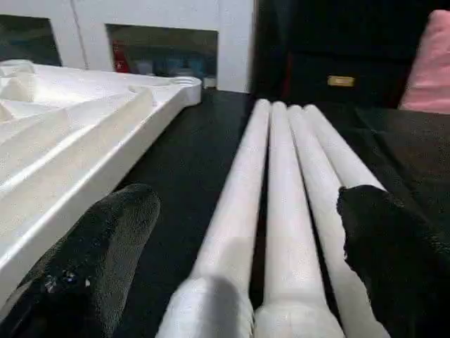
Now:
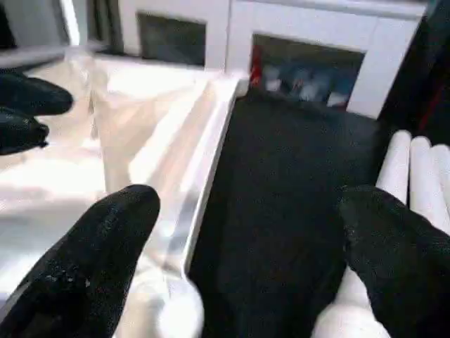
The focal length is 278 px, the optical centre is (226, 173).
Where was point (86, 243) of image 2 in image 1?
on the gripper
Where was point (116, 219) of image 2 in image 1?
on the gripper
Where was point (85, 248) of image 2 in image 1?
on the gripper
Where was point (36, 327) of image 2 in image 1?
on the gripper
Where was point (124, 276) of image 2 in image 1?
on the gripper
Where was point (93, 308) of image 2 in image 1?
on the gripper
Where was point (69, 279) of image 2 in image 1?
on the gripper
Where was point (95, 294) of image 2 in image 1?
on the gripper
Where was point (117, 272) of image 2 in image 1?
on the gripper
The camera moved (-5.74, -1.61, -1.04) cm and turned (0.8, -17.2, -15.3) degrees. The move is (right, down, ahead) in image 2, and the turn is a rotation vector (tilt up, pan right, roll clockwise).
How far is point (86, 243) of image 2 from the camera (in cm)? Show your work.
Same point in image 1: it moves with the camera, so can't triangulate
Depth ≈ 6.3 cm
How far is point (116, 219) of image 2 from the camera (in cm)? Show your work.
Same point in image 1: it moves with the camera, so can't triangulate
Depth ≈ 7.0 cm
